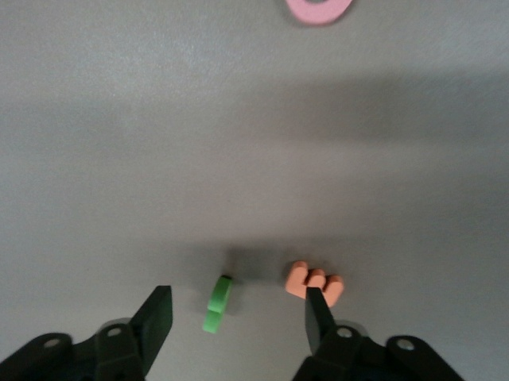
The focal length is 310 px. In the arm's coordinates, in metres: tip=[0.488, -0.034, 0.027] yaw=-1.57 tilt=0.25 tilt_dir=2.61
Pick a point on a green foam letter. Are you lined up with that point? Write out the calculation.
Green foam letter: at (216, 303)
Spot straight below the gripper: (248, 273)
Error right in the image ≈ -0.016 m
Error up in the image ≈ -0.010 m
Image right, in the arm's axes = (cos(yaw), sin(yaw)) = (cos(-1.57), sin(-1.57)) = (0.001, -1.000)
Image up, in the arm's axes = (-sin(yaw), cos(yaw)) = (1.000, 0.001)
Move = error right * image right + error up * image up = -0.016 * (0.001, -1.000) + (-0.010) * (1.000, 0.001) = (-0.010, 0.016) m
Goal = tip + move = (0.488, -0.034) + (-0.010, 0.016) = (0.478, -0.018) m
Distance to move = sqrt((-0.010)^2 + 0.016^2) = 0.019 m
Lined up (within 0.02 m)? 0.019 < 0.02, so yes
